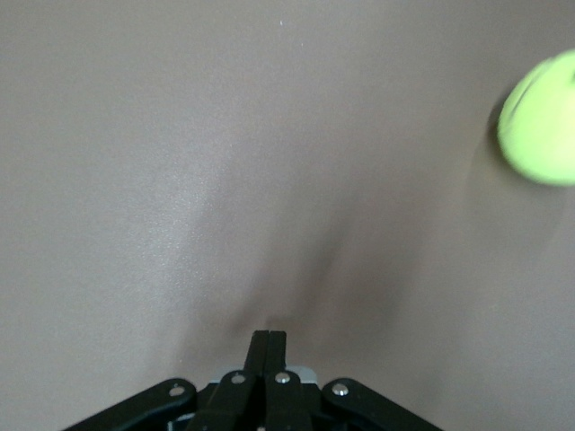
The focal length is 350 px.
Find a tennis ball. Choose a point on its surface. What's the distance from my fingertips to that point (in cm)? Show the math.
Where the fingertips would meet: pixel (268, 350), depth ≈ 16.4 cm
Tennis ball: pixel (535, 127), depth ≈ 16.8 cm
Ahead = object depth − fingertip depth = 16.8 − 16.4 = 0.4 cm
Right of the fingertips ≈ 13.0 cm
Down from the fingertips ≈ -10.7 cm
Total distance = √(ahead² + right² + down²) = √(0.4² + 13.0² + (-10.7)²) = 16.8 cm
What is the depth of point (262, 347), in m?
0.143
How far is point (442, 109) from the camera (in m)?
0.183
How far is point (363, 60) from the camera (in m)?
0.179
